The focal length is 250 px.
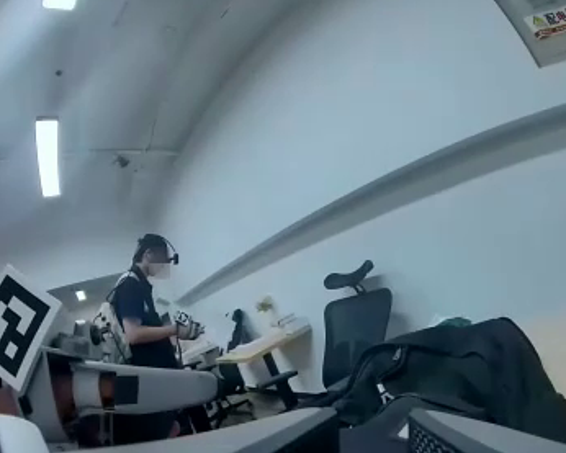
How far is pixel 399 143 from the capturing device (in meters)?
1.154

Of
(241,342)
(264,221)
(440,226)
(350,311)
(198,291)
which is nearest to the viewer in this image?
(440,226)

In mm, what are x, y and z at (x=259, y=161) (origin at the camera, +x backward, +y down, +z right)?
(-2033, -501, -190)

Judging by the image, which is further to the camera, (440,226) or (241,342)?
(241,342)

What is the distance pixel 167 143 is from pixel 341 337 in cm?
287.0

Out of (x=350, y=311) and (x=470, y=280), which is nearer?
(x=470, y=280)

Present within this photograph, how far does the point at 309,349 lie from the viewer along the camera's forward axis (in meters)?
1.876

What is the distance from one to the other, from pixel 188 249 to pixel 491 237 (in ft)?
10.149

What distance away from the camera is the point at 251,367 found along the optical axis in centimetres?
239.6

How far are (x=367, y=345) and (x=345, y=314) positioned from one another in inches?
10.72

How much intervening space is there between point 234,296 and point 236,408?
1151 mm

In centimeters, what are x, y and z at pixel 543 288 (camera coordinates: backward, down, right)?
(-68.6, 22.0, 116.9)

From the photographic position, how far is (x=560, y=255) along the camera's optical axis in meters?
0.644

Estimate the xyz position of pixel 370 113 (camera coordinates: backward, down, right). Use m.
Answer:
(-1.291, -0.632, 0.429)

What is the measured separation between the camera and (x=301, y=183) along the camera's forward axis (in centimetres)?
168.1

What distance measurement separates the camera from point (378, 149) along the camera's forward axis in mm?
1246

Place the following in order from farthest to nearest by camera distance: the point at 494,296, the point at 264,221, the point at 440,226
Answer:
the point at 264,221, the point at 440,226, the point at 494,296

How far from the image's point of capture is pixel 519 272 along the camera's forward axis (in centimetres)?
78.8

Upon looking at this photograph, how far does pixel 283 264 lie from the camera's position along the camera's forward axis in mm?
2052

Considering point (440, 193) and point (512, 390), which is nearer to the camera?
point (512, 390)

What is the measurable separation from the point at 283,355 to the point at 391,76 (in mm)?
2290

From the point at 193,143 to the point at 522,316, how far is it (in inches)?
131.62

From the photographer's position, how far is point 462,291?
1.002 metres
